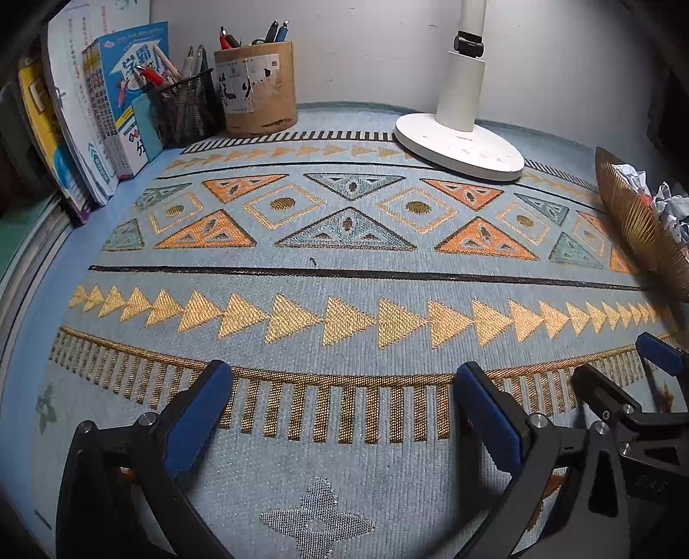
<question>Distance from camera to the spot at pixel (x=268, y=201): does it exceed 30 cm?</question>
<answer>no</answer>
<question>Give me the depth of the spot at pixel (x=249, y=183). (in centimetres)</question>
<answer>20.4</answer>
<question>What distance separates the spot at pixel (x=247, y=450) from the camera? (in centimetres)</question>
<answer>9.1</answer>
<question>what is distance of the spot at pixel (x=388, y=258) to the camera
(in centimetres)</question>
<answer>15.2</answer>
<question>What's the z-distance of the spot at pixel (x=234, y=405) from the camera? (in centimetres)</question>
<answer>10.2</answer>
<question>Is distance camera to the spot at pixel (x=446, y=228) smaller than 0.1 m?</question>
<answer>no</answer>
